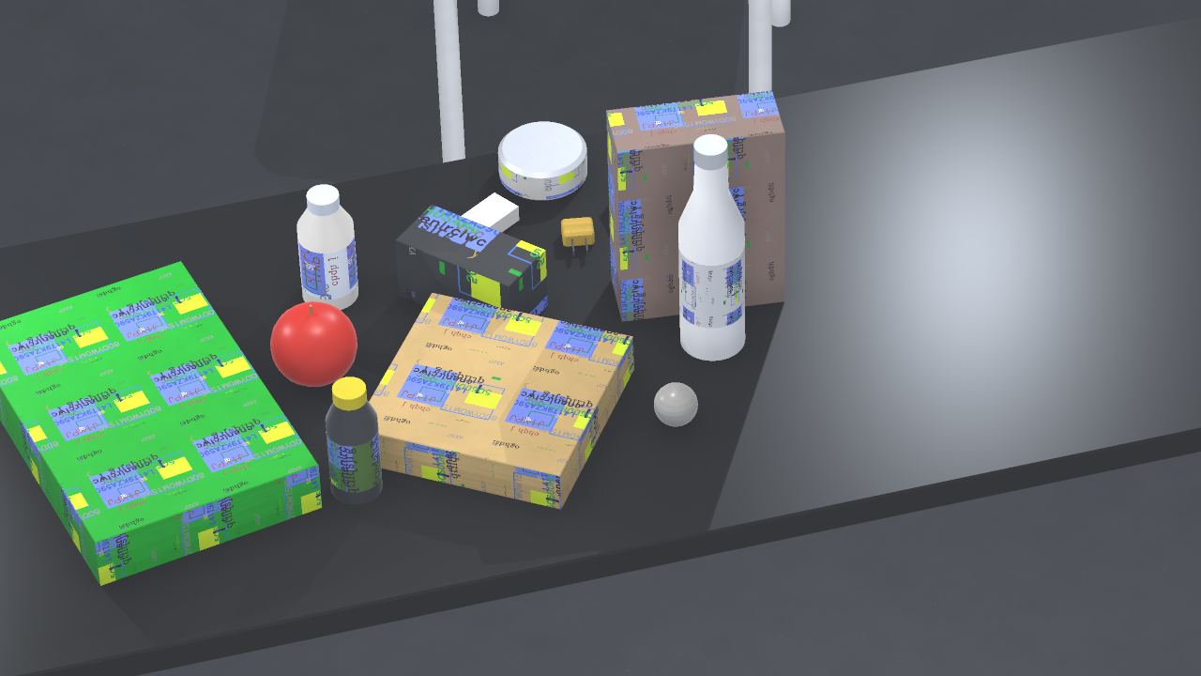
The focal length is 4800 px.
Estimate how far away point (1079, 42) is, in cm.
475.0
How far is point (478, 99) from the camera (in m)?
6.126
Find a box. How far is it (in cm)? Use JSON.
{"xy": [667, 188], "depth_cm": 435.4}
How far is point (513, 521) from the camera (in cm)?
425.5
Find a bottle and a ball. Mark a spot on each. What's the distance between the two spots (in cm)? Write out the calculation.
Bottle: pixel (326, 250), depth ≈ 442.3 cm
Ball: pixel (676, 404), depth ≈ 431.6 cm
Offset across the image ≈ 34.9 cm
Depth offset = 442.3 - 431.6 = 10.7 cm
Total distance = √(offset across the image² + depth offset²) = √(34.9² + 10.7²) = 36.5 cm
